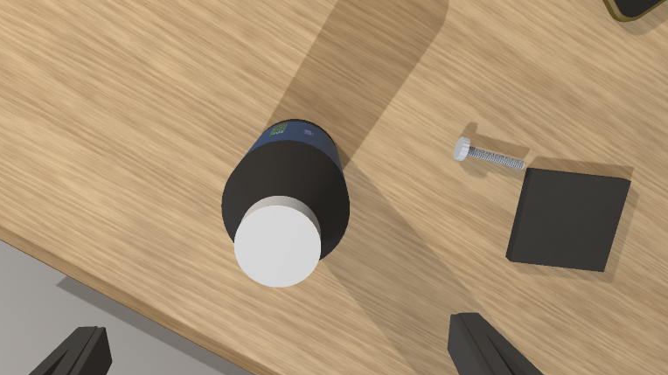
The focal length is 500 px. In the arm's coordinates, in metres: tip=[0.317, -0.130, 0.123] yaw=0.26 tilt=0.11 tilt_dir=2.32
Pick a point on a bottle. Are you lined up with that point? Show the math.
Bottle: pixel (283, 218)
Where the gripper would land: (292, 238)
Offset right in the picture ≈ -0.003 m
Offset up in the picture ≈ 0.008 m
Picture right, in the arm's axes = (cos(yaw), sin(yaw)) = (cos(0.26), sin(0.26)) = (0.966, 0.257)
Picture up, in the arm's axes = (-sin(yaw), cos(yaw)) = (-0.257, 0.966)
Move = offset right * picture right + offset up * picture up = -0.003 * (0.966, 0.257) + 0.008 * (-0.257, 0.966) = (-0.005, 0.007) m
Target = tip + move = (0.317, -0.130) + (-0.005, 0.007) = (0.312, -0.123) m
Length of the move = sqrt((-0.005)^2 + 0.007^2) = 0.009 m
Lined up (within 0.02 m)? 0.009 < 0.02, so yes
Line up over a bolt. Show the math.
Bolt: pixel (494, 157)
Where the gripper would land: (292, 238)
Offset right in the picture ≈ 0.117 m
Offset up in the picture ≈ -0.001 m
Picture right, in the arm's axes = (cos(yaw), sin(yaw)) = (cos(0.26), sin(0.26)) = (0.966, 0.257)
Picture up, in the arm's axes = (-sin(yaw), cos(yaw)) = (-0.257, 0.966)
Move = offset right * picture right + offset up * picture up = 0.117 * (0.966, 0.257) + (-0.001) * (-0.257, 0.966) = (0.113, 0.029) m
Target = tip + move = (0.317, -0.130) + (0.113, 0.029) = (0.430, -0.101) m
Length of the move = sqrt(0.113^2 + 0.029^2) = 0.117 m
Lined up before the move (within 0.02 m)? 0.117 >= 0.02, so no
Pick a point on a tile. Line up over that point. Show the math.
Tile: pixel (567, 219)
Where the gripper would land: (292, 238)
Offset right in the picture ≈ 0.165 m
Offset up in the picture ≈ -0.042 m (measured in the arm's xy plane; from this camera angle, the point appears above the landing spot)
Picture right, in the arm's axes = (cos(yaw), sin(yaw)) = (cos(0.26), sin(0.26)) = (0.966, 0.257)
Picture up, in the arm's axes = (-sin(yaw), cos(yaw)) = (-0.257, 0.966)
Move = offset right * picture right + offset up * picture up = 0.165 * (0.966, 0.257) + (-0.042) * (-0.257, 0.966) = (0.170, 0.002) m
Target = tip + move = (0.317, -0.130) + (0.170, 0.002) = (0.487, -0.128) m
Length of the move = sqrt(0.170^2 + 0.002^2) = 0.170 m
Lined up before the move (within 0.02 m)? 0.170 >= 0.02, so no
